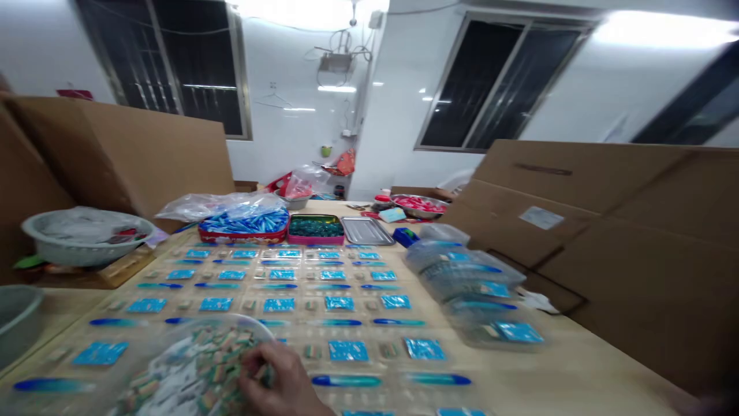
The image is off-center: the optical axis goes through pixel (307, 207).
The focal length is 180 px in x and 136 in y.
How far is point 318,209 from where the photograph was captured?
44.22 inches

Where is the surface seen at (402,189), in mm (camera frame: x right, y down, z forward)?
(998, -250, 1901)

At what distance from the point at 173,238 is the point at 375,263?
82.7 centimetres

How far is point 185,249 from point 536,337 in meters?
1.018

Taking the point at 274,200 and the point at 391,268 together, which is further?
the point at 274,200

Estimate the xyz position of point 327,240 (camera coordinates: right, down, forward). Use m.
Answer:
(0.082, 0.180, 0.746)

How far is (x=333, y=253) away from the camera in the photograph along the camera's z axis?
2.240 ft

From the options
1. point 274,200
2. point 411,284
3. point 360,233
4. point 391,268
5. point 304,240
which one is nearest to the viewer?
point 411,284

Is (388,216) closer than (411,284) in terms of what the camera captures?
No

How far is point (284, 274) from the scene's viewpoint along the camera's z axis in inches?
22.26

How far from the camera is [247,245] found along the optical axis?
724 mm

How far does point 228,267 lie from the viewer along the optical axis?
0.593m

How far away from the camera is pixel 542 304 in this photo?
531 mm

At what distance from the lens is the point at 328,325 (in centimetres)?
42.3

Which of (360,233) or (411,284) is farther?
(360,233)

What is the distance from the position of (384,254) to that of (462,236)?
32.8cm

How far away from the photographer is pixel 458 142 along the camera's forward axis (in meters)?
2.153

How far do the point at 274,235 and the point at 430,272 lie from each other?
562 mm

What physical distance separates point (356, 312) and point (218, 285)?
392 millimetres

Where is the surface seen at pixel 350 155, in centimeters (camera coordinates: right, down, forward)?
(42.6, -68.8, 180.2)

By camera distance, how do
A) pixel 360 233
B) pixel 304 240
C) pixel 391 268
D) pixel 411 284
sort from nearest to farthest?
pixel 411 284, pixel 391 268, pixel 304 240, pixel 360 233

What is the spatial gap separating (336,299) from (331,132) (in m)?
2.018

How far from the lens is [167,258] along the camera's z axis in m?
0.628
